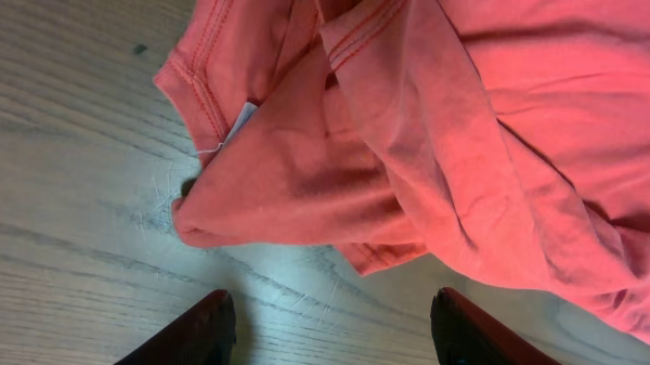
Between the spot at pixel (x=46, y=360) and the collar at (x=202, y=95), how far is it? 8 inches
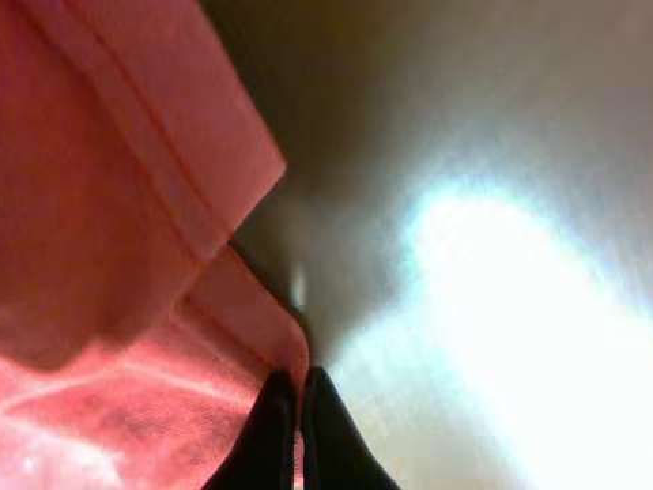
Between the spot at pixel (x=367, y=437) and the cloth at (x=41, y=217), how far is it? 4 inches
